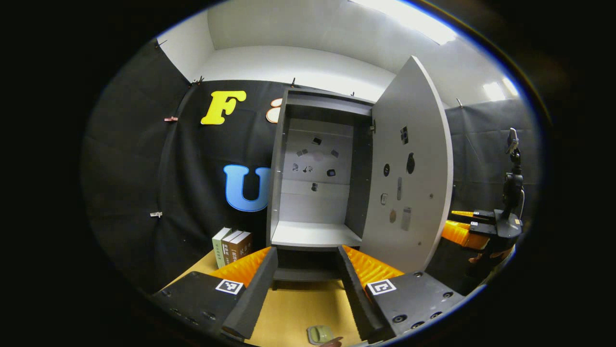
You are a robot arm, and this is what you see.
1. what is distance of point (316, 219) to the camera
Roughly 0.795 meters from the viewpoint.
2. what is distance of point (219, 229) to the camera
Roughly 0.821 meters from the viewpoint.
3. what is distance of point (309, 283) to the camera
Roughly 0.574 meters from the viewpoint.
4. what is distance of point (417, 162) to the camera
Roughly 0.307 meters from the viewpoint.
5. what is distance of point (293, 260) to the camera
Roughly 0.621 meters from the viewpoint.
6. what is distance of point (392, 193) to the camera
Roughly 0.398 meters from the viewpoint.
